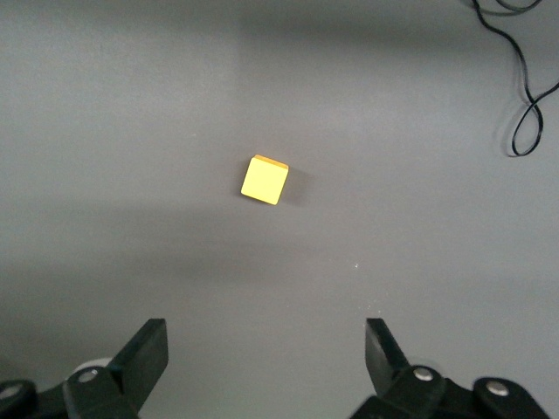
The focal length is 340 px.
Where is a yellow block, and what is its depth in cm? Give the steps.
Pixel: (266, 175)
Edges: (258, 199), (271, 160)
Size in pixels = √((271 - 258)² + (199 - 160)²) = 41 px
Actual size ≈ 5.5 cm
Depth = focal length · actual size / size in pixels = 340 · 5.5 / 41 = 45.6 cm
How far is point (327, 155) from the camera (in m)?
0.483
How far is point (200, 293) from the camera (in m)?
0.537
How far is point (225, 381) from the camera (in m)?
0.574
